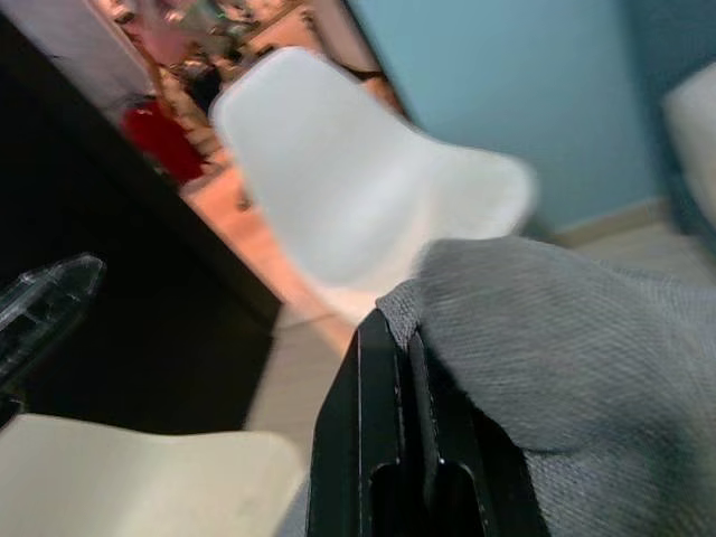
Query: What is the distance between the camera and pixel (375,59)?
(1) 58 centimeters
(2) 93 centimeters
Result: (2) 93 centimeters
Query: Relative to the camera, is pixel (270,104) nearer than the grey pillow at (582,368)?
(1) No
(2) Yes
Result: (1) No
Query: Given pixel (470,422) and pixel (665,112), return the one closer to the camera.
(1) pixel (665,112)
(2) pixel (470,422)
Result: (2) pixel (470,422)
